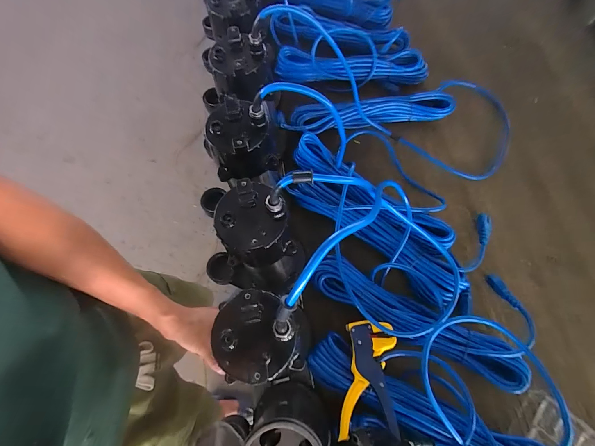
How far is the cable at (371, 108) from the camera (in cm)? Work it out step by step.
Edge pixels: (280, 123), (456, 102)
Real span ≈ 38.6 cm
Span in pixels = √((456 - 280)² + (123 - 102)²) = 177 px
Focal length ≈ 290 px
Distance from the camera = focal length × real span / span in pixels = 290 × 38.6 / 177 = 63.2 cm
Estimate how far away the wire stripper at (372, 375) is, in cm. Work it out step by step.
Edge pixels: (349, 323), (398, 438)
Real span ≈ 18.3 cm
Span in pixels = √((398 - 349)² + (438 - 323)²) = 125 px
Distance from the camera = focal length × real span / span in pixels = 290 × 18.3 / 125 = 42.5 cm
